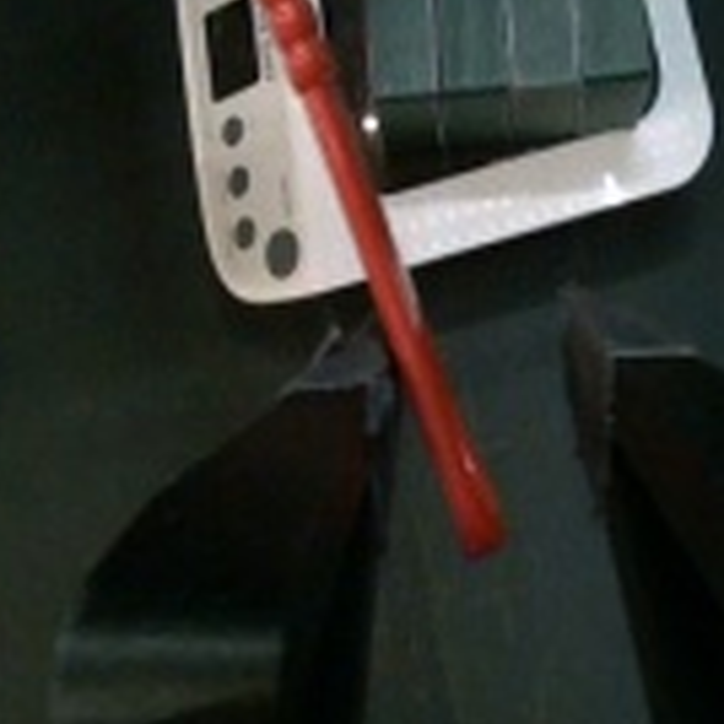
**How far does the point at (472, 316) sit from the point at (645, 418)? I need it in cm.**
Approximately 20.1 cm.

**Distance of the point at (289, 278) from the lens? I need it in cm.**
The camera is 28.9 cm from the point at (289, 278).

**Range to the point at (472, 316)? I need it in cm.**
About 30.6 cm from the camera.

